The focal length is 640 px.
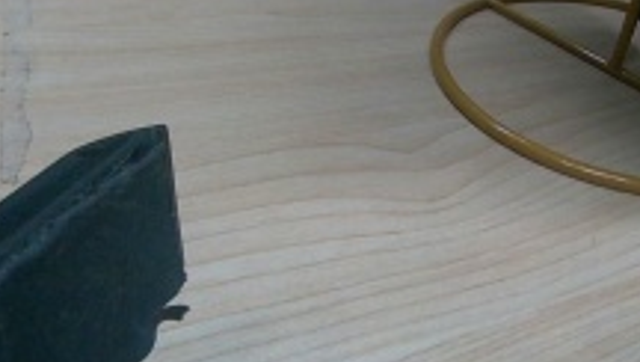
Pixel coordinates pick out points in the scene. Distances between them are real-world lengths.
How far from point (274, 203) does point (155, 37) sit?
111 mm

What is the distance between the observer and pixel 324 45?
10.62 inches

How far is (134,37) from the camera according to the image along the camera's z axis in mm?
270

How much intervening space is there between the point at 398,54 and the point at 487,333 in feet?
0.459

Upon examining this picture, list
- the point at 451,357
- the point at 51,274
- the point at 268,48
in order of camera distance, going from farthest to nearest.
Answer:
the point at 268,48 > the point at 451,357 > the point at 51,274

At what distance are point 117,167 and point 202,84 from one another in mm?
167

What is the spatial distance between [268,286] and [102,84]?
0.371ft

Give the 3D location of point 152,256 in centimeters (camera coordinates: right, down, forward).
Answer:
(-2.2, 1.0, 9.0)

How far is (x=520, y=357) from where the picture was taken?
0.510 feet

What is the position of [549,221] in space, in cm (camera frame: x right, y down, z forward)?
(7.1, 1.3, 19.2)

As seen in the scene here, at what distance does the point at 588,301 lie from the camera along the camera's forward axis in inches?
6.62

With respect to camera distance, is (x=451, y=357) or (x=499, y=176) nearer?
(x=451, y=357)

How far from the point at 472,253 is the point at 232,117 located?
0.098 m

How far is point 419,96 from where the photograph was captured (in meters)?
0.243

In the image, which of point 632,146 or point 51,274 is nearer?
point 51,274

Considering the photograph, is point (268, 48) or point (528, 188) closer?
point (528, 188)

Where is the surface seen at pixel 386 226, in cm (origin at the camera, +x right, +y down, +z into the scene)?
(2.0, 1.3, 19.0)

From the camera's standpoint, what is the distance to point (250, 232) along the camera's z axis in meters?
0.188

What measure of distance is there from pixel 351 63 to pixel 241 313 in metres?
0.126

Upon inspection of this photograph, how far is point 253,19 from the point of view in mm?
286

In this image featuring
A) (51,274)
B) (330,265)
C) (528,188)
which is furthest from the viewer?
(528,188)

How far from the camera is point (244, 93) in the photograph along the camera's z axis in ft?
0.792

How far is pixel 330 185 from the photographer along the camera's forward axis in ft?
0.668
